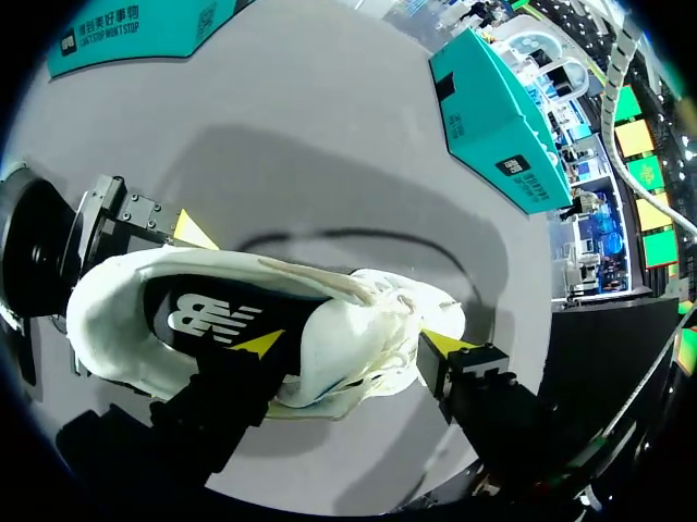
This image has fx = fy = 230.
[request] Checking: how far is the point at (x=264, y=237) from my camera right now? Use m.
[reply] 0.180
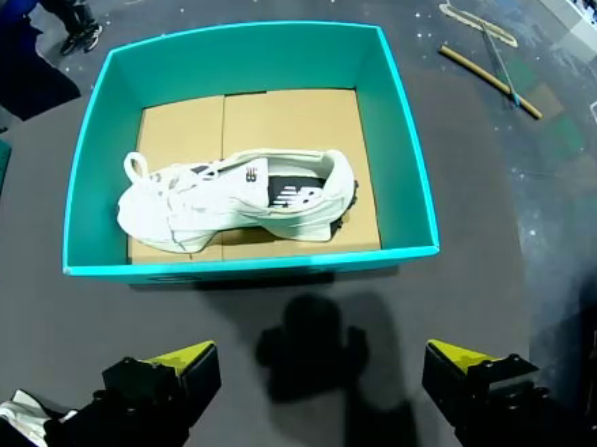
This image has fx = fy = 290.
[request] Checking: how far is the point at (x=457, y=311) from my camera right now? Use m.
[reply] 0.363
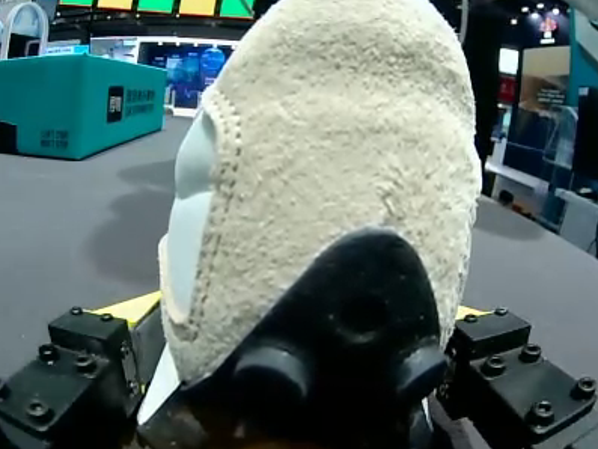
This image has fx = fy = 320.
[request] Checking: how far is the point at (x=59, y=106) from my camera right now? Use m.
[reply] 0.307
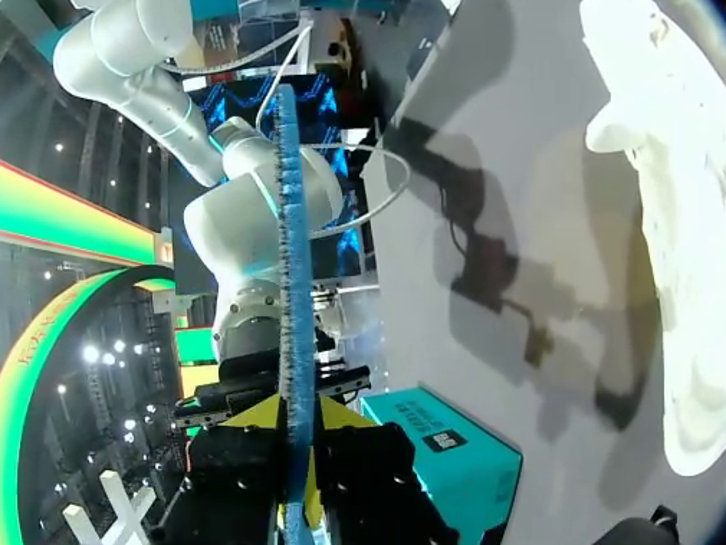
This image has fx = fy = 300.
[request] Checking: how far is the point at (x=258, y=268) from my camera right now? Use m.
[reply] 0.309
